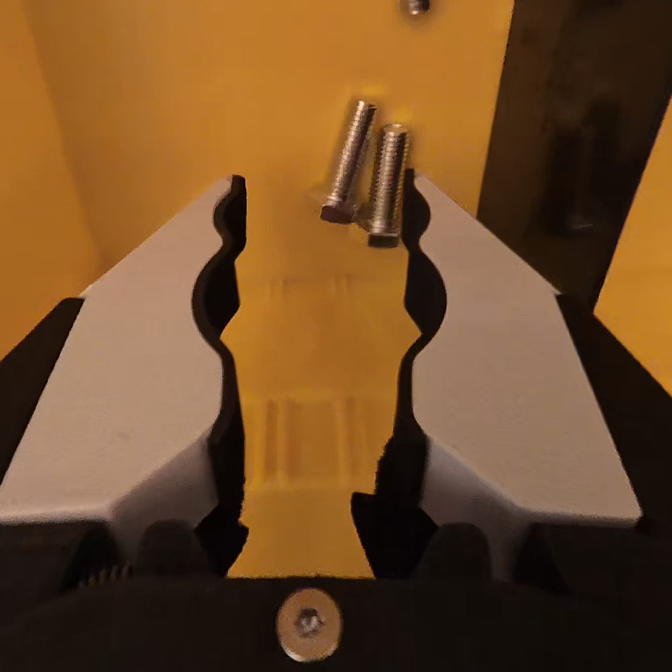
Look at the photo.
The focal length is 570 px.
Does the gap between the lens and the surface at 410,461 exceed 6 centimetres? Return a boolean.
True
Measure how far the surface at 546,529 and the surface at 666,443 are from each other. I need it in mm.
Close to 21 millimetres.
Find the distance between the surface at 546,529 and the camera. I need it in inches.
The camera is 2.6 inches from the surface at 546,529.
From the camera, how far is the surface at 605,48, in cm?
Around 10.2 centimetres.
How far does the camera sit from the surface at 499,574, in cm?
Depth: 7.5 centimetres.
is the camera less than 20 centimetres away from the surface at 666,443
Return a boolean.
True
